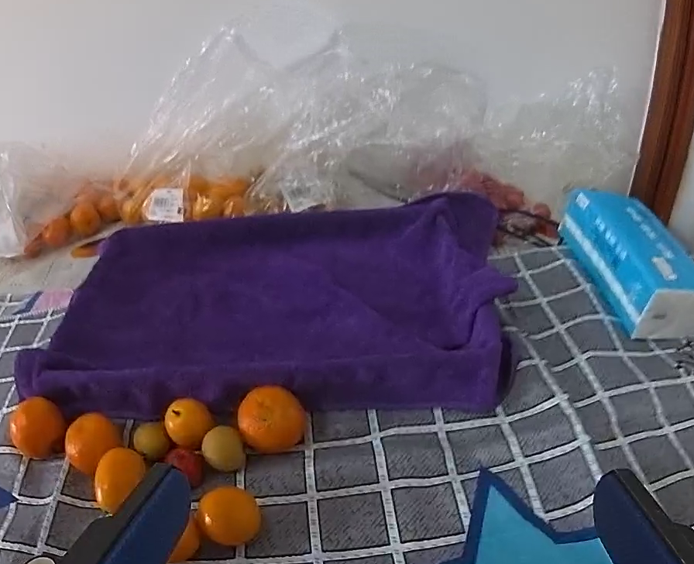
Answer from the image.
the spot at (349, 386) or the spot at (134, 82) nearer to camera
The spot at (349, 386).
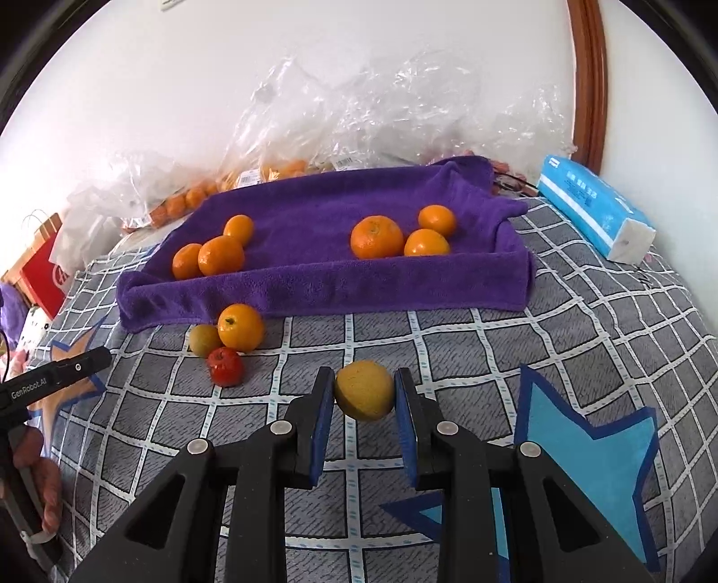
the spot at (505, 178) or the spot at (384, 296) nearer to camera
The spot at (384, 296).
